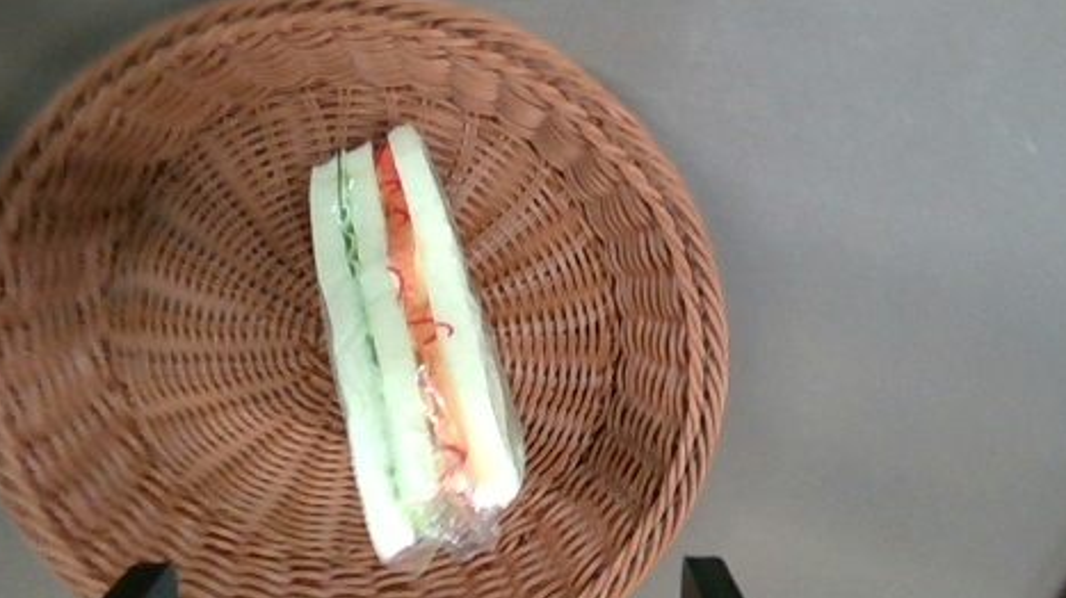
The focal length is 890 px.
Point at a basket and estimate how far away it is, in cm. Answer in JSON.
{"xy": [71, 352], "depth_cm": 36.0}
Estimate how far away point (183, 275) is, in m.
0.37
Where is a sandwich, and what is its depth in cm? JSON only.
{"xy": [414, 348], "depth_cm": 29.0}
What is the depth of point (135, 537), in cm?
37.1
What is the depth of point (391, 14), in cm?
31.0
